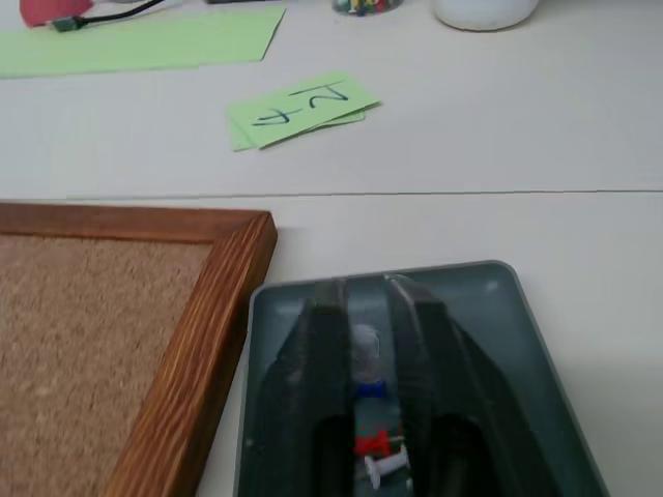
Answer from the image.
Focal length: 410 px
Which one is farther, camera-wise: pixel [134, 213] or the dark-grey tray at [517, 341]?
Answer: pixel [134, 213]
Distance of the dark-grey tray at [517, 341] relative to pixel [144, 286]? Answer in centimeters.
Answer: 13.2 centimeters
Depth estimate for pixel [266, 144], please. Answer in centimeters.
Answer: 22.6 centimeters
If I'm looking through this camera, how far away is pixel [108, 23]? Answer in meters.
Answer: 0.384 meters
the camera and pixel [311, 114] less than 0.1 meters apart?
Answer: no
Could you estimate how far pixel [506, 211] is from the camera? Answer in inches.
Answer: 6.9 inches
